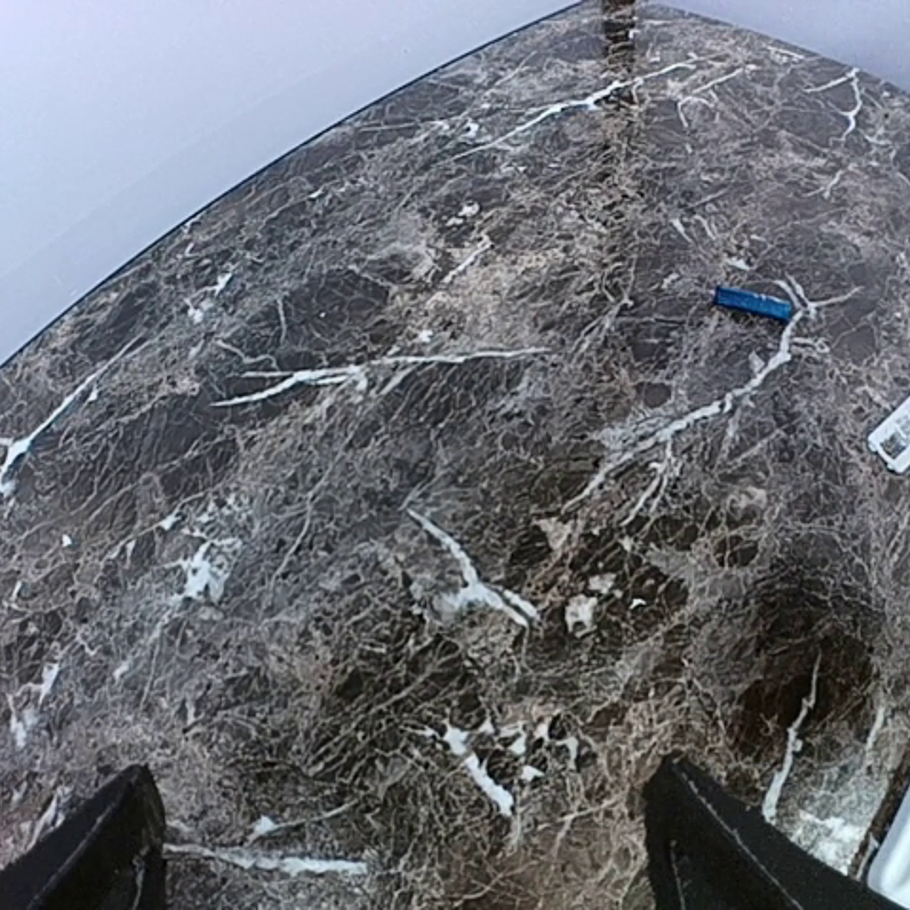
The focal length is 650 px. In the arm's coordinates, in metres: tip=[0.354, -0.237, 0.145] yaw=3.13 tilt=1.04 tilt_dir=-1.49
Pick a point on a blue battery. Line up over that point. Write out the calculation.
Blue battery: pixel (755, 302)
Where the gripper would land: (464, 830)
Error right in the image ≈ 0.172 m
Error up in the image ≈ 0.228 m
Image right, in the arm's axes = (cos(yaw), sin(yaw)) = (cos(3.13), sin(3.13)) = (-1.000, 0.012)
Image up, in the arm's axes = (-sin(yaw), cos(yaw)) = (-0.012, -1.000)
Move = error right × image right + error up × image up = 0.172 × (-1.000, 0.012) + 0.228 × (-0.012, -1.000) = (-0.175, -0.226) m
Target = tip + move = (0.354, -0.237) + (-0.175, -0.226) = (0.179, -0.463) m
Distance to move = √((-0.175)² + (-0.226)²) = 0.286 m
Already lined up (within 0.02 m)? 0.286 ≥ 0.02, so no
